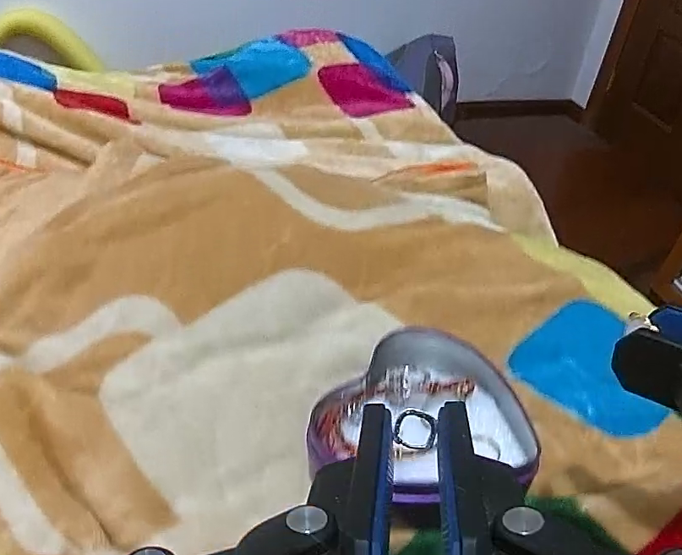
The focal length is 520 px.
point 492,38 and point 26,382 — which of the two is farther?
point 492,38

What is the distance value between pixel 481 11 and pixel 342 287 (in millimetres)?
1594

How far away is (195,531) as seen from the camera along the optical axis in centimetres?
19.7

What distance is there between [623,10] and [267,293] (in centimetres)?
206.3

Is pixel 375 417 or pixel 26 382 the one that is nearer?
pixel 375 417

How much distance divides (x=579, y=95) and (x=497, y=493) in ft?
7.598

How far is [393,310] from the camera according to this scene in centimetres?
30.8

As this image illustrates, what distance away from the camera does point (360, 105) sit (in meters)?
0.661

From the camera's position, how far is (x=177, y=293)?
0.287 metres

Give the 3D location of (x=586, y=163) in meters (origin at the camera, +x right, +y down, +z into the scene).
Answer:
(0.916, -0.438, 1.770)

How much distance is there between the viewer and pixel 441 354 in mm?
255

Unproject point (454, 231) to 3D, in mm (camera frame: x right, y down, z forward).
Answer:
(83, -34, 377)

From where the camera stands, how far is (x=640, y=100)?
169.8 cm

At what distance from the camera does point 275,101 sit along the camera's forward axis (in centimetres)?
65.8

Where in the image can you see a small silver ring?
(414,427)

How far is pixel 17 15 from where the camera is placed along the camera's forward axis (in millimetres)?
960

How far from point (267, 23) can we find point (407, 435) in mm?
1354

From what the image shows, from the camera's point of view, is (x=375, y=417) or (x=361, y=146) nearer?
(x=375, y=417)
